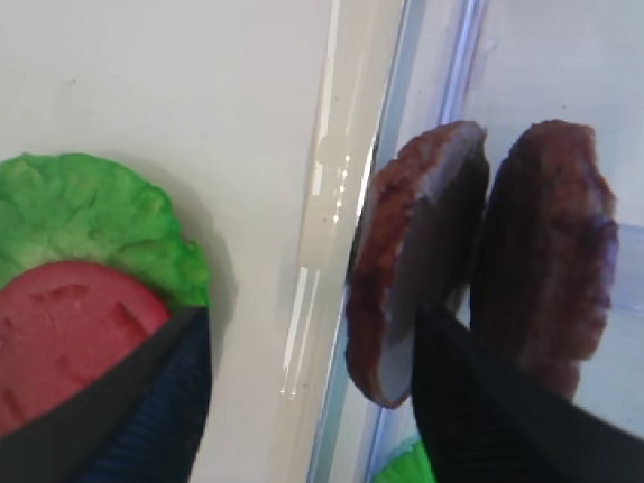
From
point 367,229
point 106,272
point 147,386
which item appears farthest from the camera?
point 106,272

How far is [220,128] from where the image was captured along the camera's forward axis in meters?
0.220

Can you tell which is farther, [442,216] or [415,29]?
[415,29]

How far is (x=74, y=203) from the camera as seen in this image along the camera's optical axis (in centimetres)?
21.1

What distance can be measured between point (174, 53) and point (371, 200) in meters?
0.123

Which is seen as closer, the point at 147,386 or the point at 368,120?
the point at 147,386

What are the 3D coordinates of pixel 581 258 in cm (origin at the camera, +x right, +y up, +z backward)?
(5.8, -0.4, -12.5)

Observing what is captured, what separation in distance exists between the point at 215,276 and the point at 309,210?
4.9cm

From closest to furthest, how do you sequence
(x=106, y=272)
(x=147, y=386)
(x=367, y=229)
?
(x=147, y=386) < (x=367, y=229) < (x=106, y=272)

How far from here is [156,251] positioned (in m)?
0.209

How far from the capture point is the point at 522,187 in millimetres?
159

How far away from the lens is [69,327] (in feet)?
0.682

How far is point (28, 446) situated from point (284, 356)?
169 mm

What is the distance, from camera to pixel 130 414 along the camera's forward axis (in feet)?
0.248

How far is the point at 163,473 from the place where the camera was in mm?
89

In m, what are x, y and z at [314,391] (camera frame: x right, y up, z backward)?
(-0.003, -0.064, -0.234)

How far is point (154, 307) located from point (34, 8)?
0.432 feet

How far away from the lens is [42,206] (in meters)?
0.213

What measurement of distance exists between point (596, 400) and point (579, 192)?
0.133 metres

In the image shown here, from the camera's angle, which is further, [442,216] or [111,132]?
[111,132]

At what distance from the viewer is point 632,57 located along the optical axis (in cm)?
20.4

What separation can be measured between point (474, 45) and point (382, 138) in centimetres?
4.9

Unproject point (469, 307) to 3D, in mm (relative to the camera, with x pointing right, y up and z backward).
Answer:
(54, -24, -202)
